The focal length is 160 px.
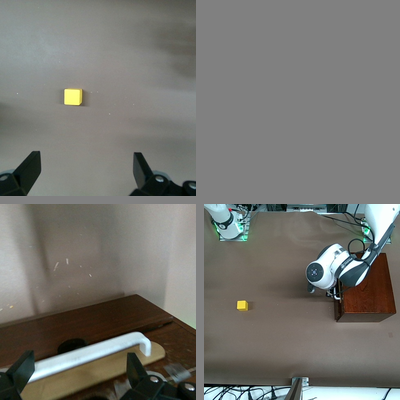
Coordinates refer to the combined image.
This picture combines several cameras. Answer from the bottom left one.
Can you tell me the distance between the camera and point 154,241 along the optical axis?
310mm

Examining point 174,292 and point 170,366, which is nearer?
point 170,366

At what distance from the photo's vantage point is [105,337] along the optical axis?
0.701 ft

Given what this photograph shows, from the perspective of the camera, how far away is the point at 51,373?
0.150 meters

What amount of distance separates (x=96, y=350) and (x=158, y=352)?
73mm

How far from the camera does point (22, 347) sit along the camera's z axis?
0.205 meters

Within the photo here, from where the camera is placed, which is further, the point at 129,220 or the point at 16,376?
the point at 129,220

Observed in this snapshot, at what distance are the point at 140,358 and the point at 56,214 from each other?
0.736 ft

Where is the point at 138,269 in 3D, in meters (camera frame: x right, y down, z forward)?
(0.081, -0.066, 0.327)

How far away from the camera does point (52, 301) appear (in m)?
0.284

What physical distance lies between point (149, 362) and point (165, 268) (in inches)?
9.51

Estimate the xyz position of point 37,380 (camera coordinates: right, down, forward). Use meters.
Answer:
(-0.060, 0.078, 0.150)

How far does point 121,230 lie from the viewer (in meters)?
0.277

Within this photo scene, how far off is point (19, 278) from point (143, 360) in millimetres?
216

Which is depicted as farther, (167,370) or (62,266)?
(62,266)

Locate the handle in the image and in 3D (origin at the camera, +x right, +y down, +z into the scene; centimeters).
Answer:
(93, 357), at (-0.5, 5.7, 16.3)

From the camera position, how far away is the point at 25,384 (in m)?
0.120

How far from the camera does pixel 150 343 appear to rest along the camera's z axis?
0.599 feet
